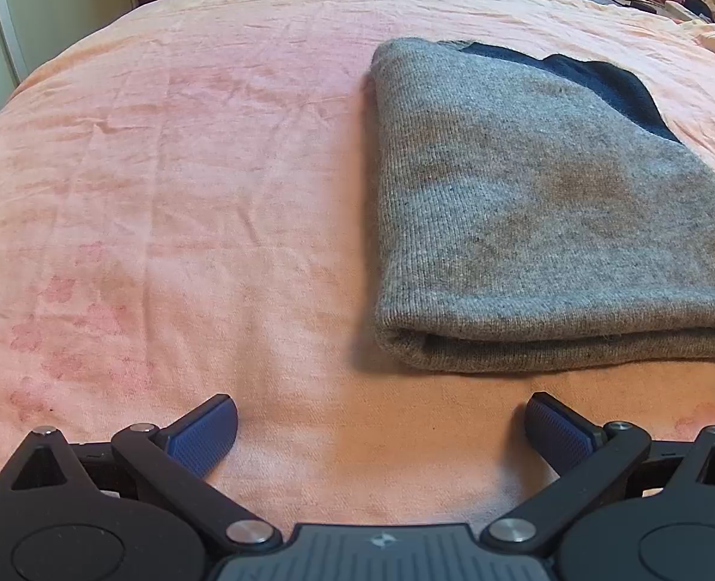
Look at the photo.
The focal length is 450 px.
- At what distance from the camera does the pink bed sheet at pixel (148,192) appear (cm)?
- 22.9 cm
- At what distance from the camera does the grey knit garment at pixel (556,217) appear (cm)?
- 17.6 cm
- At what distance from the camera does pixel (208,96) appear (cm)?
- 31.0 cm
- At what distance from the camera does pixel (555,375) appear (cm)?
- 14.9 cm
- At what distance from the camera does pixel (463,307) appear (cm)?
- 13.9 cm
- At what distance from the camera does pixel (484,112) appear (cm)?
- 19.7 cm
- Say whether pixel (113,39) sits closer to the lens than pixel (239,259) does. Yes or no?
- no
